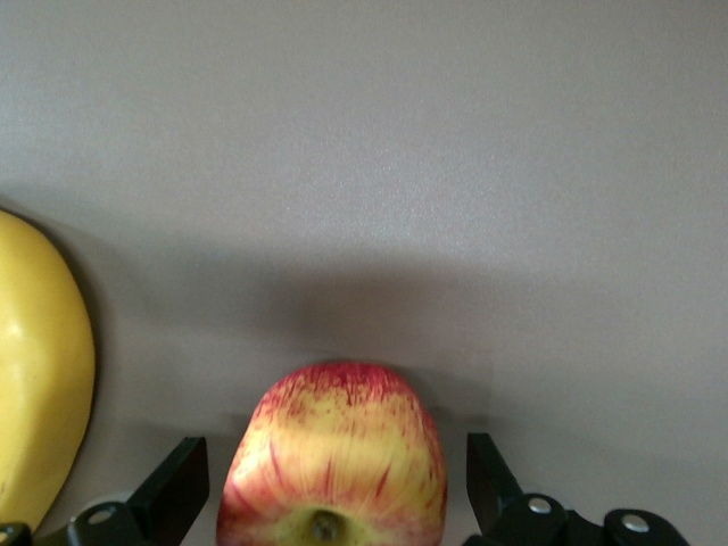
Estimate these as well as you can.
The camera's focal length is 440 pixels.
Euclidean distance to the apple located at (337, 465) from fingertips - 5 centimetres.
